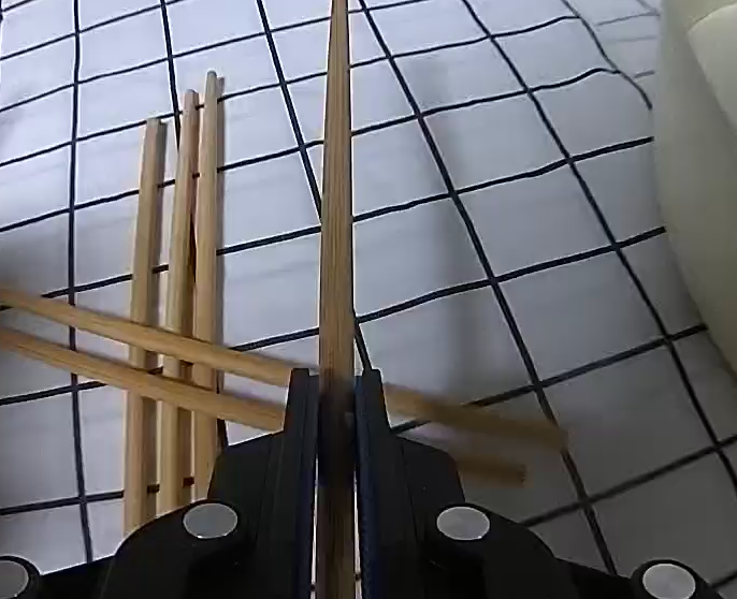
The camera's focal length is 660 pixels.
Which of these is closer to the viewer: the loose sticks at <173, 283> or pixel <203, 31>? The loose sticks at <173, 283>.
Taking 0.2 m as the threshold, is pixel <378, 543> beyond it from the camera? No.
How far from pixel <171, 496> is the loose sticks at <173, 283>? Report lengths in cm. Approximately 7.3 cm.
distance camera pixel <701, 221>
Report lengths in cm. Approximately 17.2 cm.
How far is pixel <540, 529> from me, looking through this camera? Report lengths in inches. Approximately 6.8 in.
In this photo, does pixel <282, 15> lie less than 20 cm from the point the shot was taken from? No.
